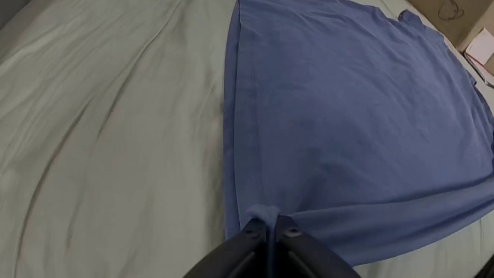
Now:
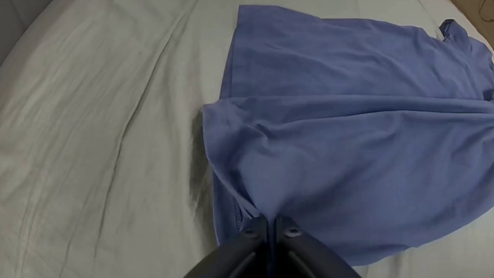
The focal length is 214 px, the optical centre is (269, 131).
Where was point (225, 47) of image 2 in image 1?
[228, 7]
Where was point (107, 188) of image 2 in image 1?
[125, 86]
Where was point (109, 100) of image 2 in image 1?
[131, 32]
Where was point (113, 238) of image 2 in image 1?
[124, 125]
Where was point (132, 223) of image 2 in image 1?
[147, 110]
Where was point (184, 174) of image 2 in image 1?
[199, 73]
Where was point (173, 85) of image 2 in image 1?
[188, 24]
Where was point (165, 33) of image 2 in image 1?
out of view
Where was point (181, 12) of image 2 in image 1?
out of view
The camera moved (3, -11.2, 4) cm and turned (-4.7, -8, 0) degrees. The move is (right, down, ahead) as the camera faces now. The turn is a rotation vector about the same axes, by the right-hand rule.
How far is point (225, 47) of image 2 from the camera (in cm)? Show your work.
Match in image 1: (228, 7)
Lens distortion: too large to triangulate
Depth ≈ 23.9 cm
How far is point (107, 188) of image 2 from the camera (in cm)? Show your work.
Match in image 1: (125, 86)
Lens distortion: too large to triangulate
Depth ≈ 15.5 cm
